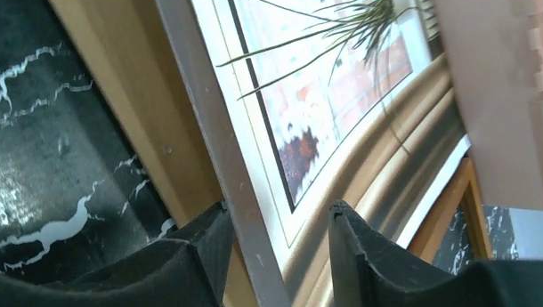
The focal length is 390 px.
[request] Pixel 117,158 is how far from the camera?
Options: 25.1 centimeters | 16.3 centimeters | 10.5 centimeters | 6.8 centimeters
[reply] 16.3 centimeters
[request] Tell me whether pixel 84,267 is closer to the camera than pixel 317,266.
Options: No | Yes
[reply] Yes
[request] distance camera pixel 55,255
Options: 7.1 centimeters | 14.3 centimeters | 10.1 centimeters | 5.0 centimeters
[reply] 14.3 centimeters
[request] Is pixel 119,222 out past 9 centimeters from the camera?
Options: Yes | No
[reply] Yes
[request] From this vantage point, how far off is pixel 185,189?
Options: 10.9 centimeters | 17.8 centimeters
[reply] 17.8 centimeters
[request] Guess how far pixel 453,162 is from the lens.
Options: 199.9 centimeters | 20.3 centimeters | 43.5 centimeters | 93.3 centimeters
[reply] 43.5 centimeters
